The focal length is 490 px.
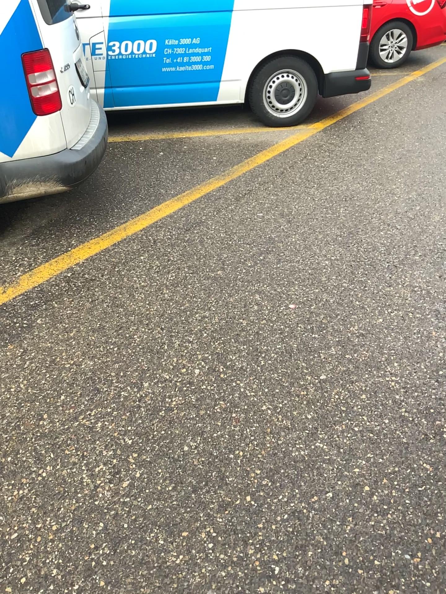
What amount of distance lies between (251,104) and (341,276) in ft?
9.30

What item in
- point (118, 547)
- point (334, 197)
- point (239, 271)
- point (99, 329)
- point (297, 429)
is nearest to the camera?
point (118, 547)

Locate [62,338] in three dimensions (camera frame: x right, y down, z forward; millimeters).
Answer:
(-737, 223, 2285)

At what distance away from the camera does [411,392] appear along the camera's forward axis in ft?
6.39

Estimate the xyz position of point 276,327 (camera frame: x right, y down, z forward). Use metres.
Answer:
(0.26, 0.17, 2.34)

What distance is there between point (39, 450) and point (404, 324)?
1653 millimetres

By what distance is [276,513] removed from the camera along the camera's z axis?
1.54 meters

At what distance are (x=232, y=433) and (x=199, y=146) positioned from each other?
333 cm

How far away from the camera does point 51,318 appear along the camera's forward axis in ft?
7.95

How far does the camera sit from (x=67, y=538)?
4.90ft

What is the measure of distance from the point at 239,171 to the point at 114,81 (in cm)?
154

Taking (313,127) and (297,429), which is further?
(313,127)

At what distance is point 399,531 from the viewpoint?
149 centimetres

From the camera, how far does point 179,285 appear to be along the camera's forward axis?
104 inches

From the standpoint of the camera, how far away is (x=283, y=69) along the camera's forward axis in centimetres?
475

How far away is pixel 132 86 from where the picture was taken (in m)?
4.54

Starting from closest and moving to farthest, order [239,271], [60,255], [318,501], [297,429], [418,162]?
[318,501], [297,429], [239,271], [60,255], [418,162]

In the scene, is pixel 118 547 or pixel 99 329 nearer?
pixel 118 547

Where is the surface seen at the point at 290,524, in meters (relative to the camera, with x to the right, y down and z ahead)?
(0.21, 0.72, 1.51)

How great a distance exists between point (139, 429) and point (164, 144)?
133 inches

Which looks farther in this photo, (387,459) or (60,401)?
(60,401)

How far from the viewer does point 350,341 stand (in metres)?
2.23

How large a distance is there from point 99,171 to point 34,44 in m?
1.61
